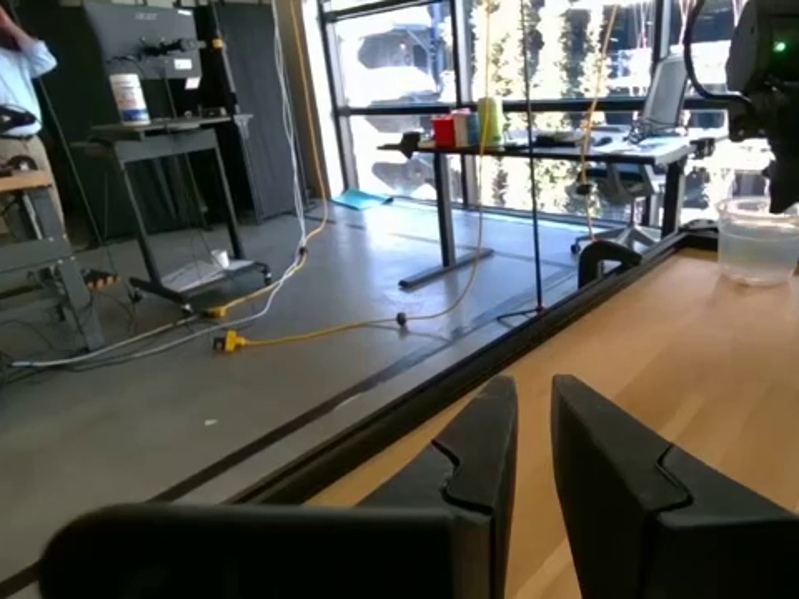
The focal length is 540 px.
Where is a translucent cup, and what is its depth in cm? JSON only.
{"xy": [761, 235], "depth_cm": 59.8}
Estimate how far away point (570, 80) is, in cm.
325.3
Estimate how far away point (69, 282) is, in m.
2.397
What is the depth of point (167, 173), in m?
3.605
